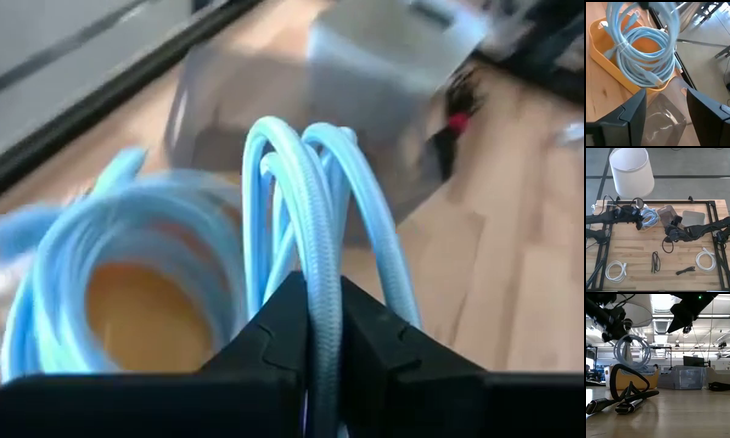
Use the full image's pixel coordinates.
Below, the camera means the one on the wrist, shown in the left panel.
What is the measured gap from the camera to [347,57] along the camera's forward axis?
1.231ft

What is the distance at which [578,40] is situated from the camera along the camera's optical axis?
505mm

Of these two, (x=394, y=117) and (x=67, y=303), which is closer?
(x=67, y=303)

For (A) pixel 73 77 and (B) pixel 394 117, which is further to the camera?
(A) pixel 73 77

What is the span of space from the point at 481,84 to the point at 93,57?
1.77 m

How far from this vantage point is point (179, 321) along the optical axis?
23.7 cm

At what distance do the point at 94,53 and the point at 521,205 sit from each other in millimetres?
1917

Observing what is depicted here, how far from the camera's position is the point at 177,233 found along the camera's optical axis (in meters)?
0.23

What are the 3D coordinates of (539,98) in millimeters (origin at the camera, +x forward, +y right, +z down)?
(536, 333, -163)

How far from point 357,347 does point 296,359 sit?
0.62 inches

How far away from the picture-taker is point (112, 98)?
366mm

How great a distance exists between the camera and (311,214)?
3.65 inches

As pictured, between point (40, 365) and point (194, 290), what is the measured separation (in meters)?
0.09

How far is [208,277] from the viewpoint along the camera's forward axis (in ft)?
0.79

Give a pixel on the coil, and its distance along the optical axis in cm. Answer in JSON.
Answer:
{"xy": [313, 283], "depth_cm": 8.4}

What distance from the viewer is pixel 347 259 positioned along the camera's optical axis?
13.03 inches

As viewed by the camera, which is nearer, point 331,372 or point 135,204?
point 331,372

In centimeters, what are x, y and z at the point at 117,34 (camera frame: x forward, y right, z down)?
(187.1, -84.2, -88.8)
